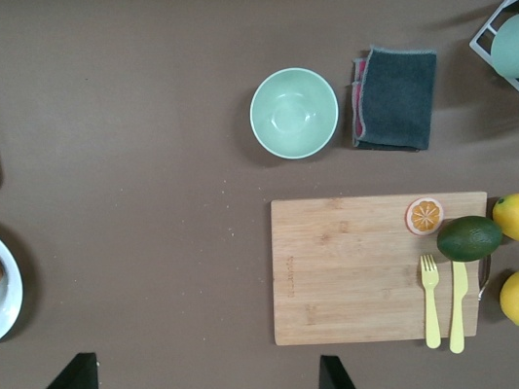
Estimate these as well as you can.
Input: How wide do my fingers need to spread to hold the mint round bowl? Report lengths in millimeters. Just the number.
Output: 119
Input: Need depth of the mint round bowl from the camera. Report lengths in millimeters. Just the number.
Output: 543
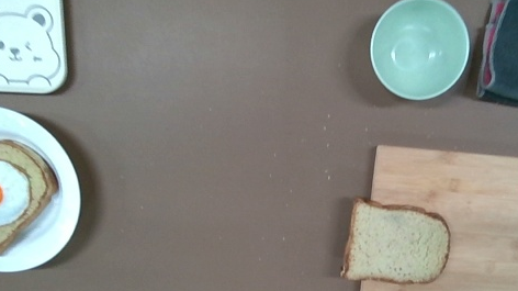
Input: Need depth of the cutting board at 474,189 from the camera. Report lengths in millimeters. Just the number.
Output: 585
